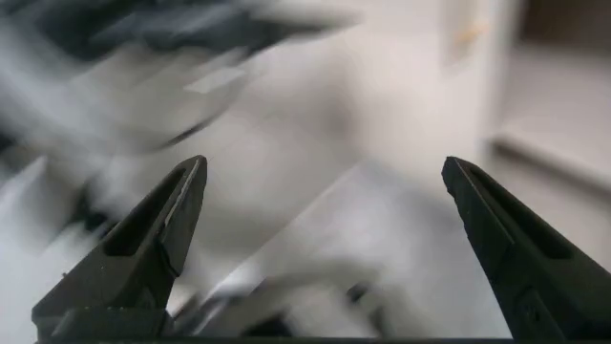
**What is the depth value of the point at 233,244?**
1.00 metres

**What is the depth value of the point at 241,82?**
0.75 metres

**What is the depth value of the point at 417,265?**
0.77 metres

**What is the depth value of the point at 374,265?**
0.81 metres

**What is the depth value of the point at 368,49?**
0.63 metres

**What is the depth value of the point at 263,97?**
0.80 metres

